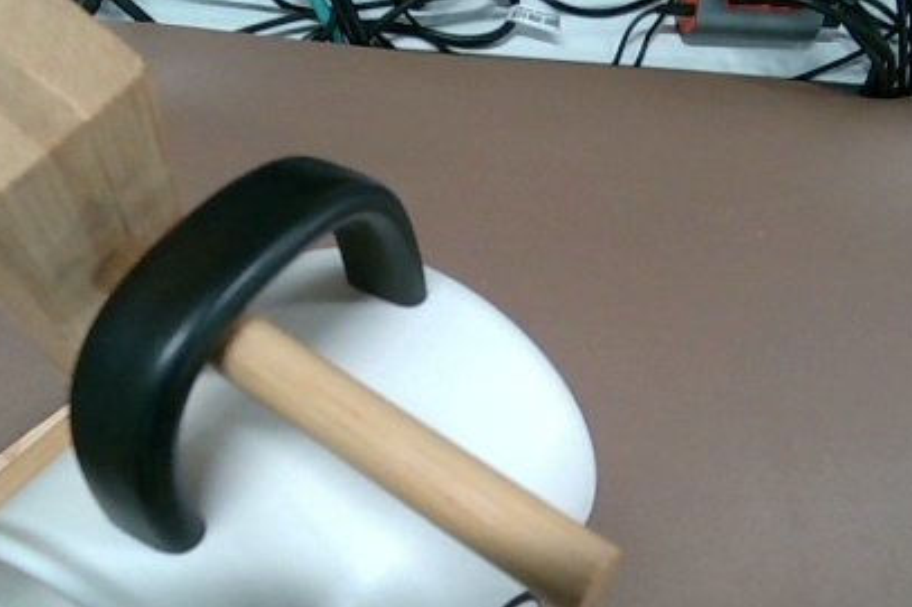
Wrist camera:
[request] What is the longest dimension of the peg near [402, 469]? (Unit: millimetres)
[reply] close to 57 mm
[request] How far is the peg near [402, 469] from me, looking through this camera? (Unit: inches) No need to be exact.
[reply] Looks like 4 in.
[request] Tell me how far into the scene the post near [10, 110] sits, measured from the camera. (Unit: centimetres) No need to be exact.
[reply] 9 cm from the camera.
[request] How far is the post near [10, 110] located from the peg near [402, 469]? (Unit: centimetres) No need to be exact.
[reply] 6 cm or so.
